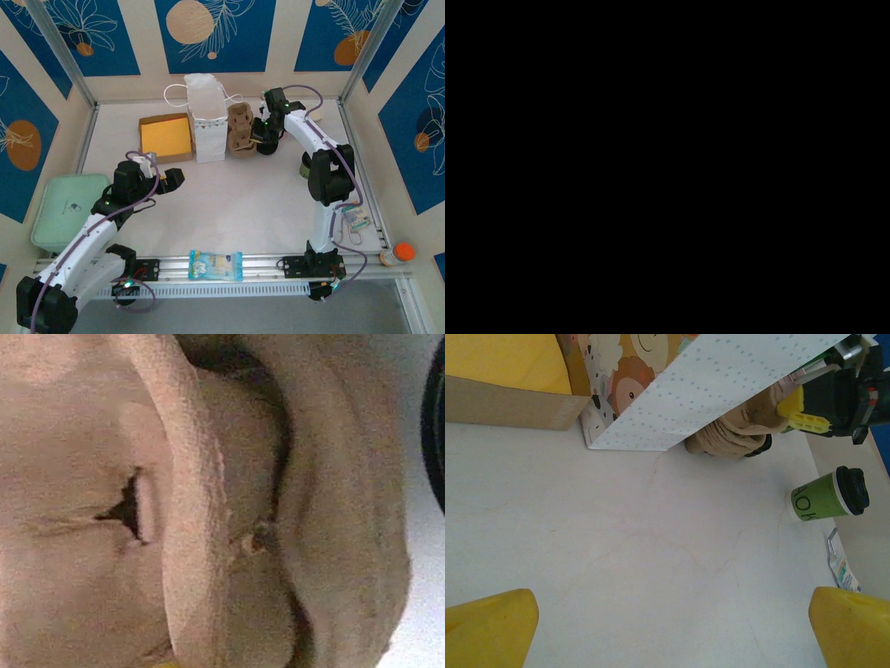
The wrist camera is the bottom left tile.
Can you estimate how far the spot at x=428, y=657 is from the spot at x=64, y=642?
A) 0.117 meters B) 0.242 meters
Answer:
A
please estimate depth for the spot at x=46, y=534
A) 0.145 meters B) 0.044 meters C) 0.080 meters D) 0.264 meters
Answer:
A
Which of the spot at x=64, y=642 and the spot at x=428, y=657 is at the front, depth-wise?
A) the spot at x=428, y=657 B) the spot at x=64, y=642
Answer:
B
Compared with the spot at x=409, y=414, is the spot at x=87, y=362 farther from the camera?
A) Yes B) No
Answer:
B
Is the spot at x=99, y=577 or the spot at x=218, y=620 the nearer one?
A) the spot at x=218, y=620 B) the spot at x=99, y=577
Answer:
A
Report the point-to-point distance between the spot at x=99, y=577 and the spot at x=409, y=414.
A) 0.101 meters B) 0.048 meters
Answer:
A
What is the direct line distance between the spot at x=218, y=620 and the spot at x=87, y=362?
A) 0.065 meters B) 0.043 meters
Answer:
A
